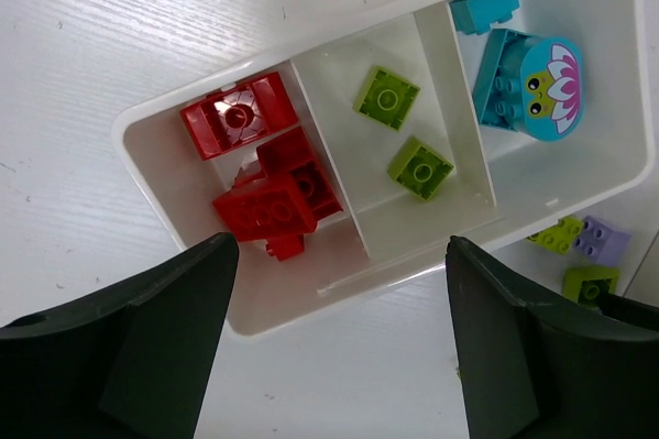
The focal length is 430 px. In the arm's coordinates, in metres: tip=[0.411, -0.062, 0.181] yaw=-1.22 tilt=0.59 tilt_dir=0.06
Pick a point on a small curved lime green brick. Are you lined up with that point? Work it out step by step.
Small curved lime green brick: pixel (387, 96)
Going straight down, the gripper lands at: (305, 163)
Error right in the image ≈ 0.056 m
Error up in the image ≈ 0.037 m
Image right, in the arm's axes = (cos(yaw), sin(yaw)) = (cos(-1.22), sin(-1.22)) = (0.344, -0.939)
Image up, in the arm's axes = (-sin(yaw), cos(yaw)) = (0.939, 0.344)
Move = error right × image right + error up × image up = 0.056 × (0.344, -0.939) + 0.037 × (0.939, 0.344) = (0.054, -0.040) m
Target = tip + move = (0.411, -0.062) + (0.054, -0.040) = (0.465, -0.102) m
Length of the move = √(0.054² + (-0.040)²) = 0.067 m
Lined up (within 0.02 m)? 0.067 ≥ 0.02, so no
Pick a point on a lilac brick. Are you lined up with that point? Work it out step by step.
Lilac brick: pixel (600, 242)
Going straight down, the gripper lands at: (305, 163)
Error right in the image ≈ 0.238 m
Error up in the image ≈ -0.080 m
Image right, in the arm's axes = (cos(yaw), sin(yaw)) = (cos(-1.22), sin(-1.22)) = (0.344, -0.939)
Image up, in the arm's axes = (-sin(yaw), cos(yaw)) = (0.939, 0.344)
Move = error right × image right + error up × image up = 0.238 × (0.344, -0.939) + (-0.080) × (0.939, 0.344) = (0.007, -0.251) m
Target = tip + move = (0.411, -0.062) + (0.007, -0.251) = (0.418, -0.313) m
Length of the move = √(0.007² + (-0.251)²) = 0.251 m
Lined up (within 0.02 m)? 0.251 ≥ 0.02, so no
